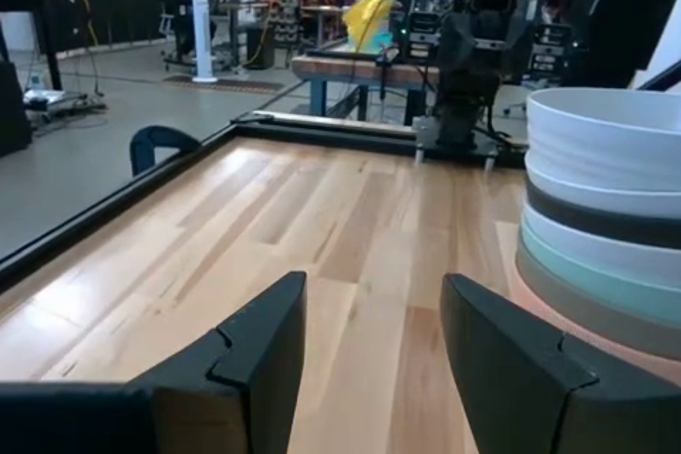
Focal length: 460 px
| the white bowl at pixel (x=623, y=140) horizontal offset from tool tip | Right by 11.7cm. |
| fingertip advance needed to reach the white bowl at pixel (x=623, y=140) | 11.0cm. |
